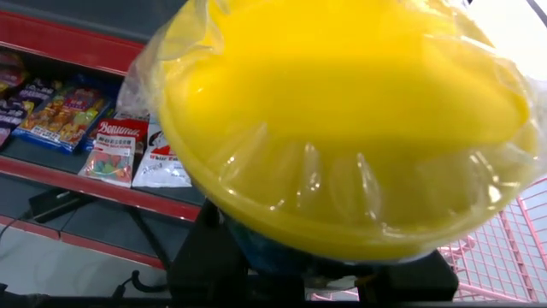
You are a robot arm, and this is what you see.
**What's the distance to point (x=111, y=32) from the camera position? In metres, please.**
0.321 metres

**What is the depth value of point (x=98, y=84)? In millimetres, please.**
805 millimetres

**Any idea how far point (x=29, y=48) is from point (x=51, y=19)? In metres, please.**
0.049 metres

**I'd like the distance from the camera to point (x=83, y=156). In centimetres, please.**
69.5 centimetres

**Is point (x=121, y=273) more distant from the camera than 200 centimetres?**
no

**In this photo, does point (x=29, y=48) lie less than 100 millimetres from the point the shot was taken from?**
no

